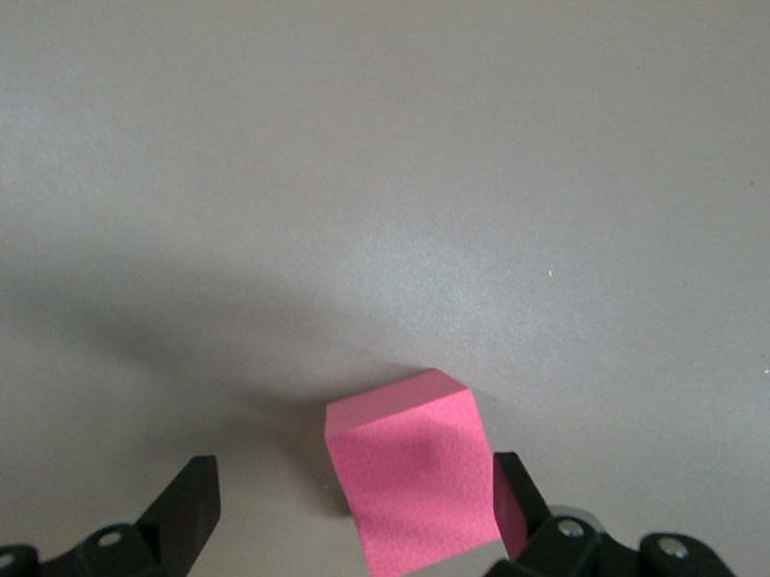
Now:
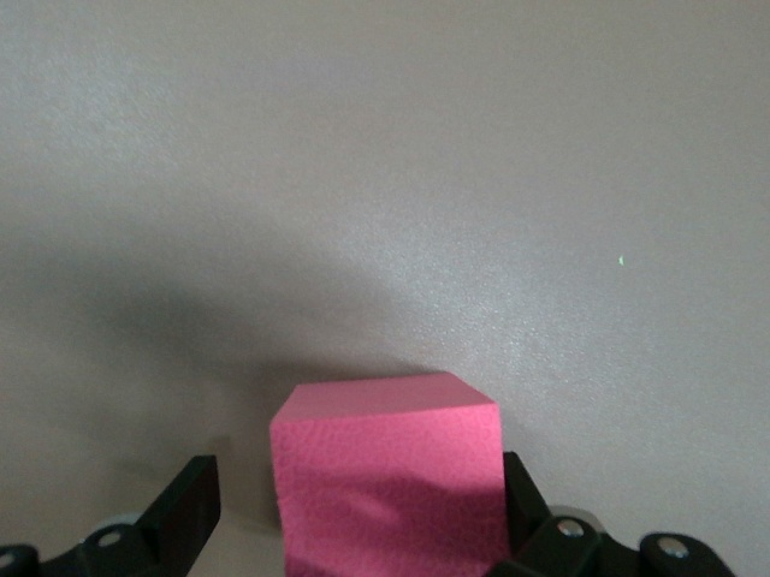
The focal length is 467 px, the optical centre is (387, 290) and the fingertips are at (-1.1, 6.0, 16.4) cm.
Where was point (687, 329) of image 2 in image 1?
[606, 318]
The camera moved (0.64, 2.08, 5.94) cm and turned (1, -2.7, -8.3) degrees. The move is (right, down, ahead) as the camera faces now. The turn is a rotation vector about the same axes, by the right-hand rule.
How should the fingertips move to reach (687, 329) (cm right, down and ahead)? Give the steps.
Same point in image 1: (606, 318)
Lens distortion: small
Without the rotation = (606, 318) rotated by (-1, 2.7, 8.3) degrees = (627, 361)
Disparity in x = 627 - 687 = -60 px
Pixels from centre = 627 - 387 = 240 px
Depth = (focal length * move right - pixels from centre * move ahead) / disparity = (467 * 0.64 - 240 * 5.94) / (-60) = (298.88 - 1425.6) / (-60) = -1126.72 / (-60) = 18.8 cm
Right of the camera = (x - centre x) * depth / focal length = (687 - 387) * 18.8 / 467 = 12.1 cm
Down from the camera = (y - centre y) * depth / focal length = (329 - 290) * 18.8 / 467 = 1.6 cm
Offset = (right, down, depth) - fingertips = (12.1, 1.6, 18.8) - (-1.1, 6.0, 16.4) = (13.2, -4.4, 2.4) cm
Between the fingers? no
